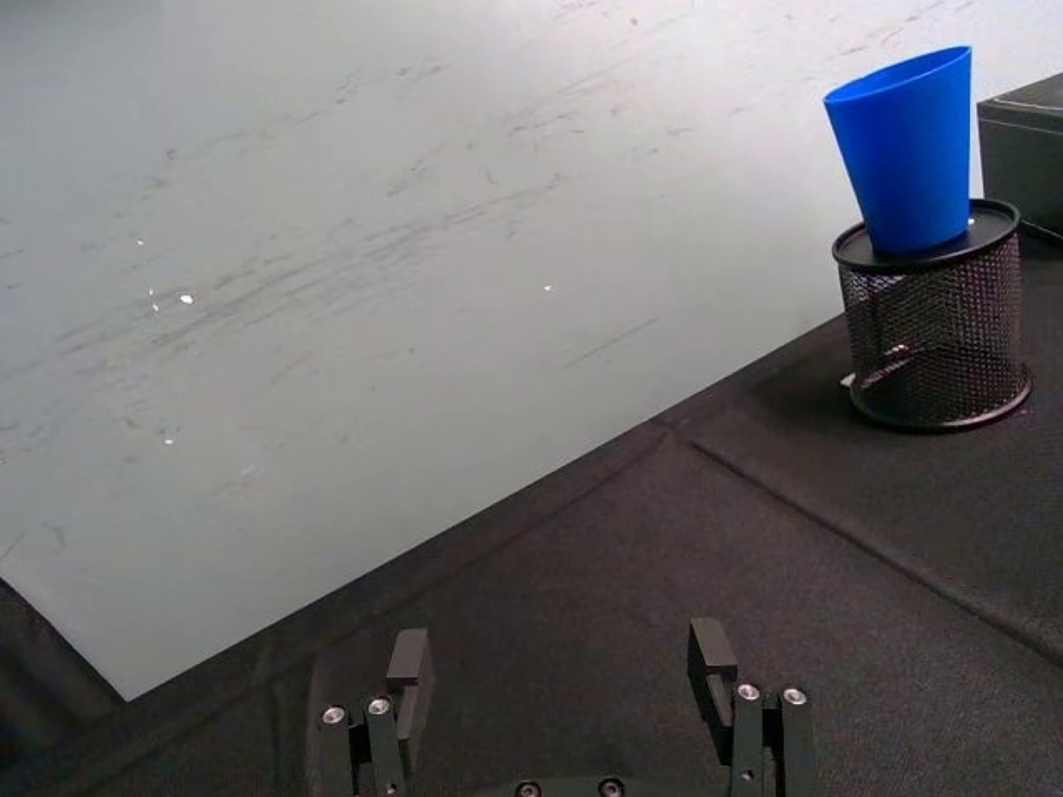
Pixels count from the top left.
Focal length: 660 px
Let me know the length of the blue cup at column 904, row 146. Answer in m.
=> It measures roughly 0.096 metres.
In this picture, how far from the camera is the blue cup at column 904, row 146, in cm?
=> Around 29.8 centimetres.
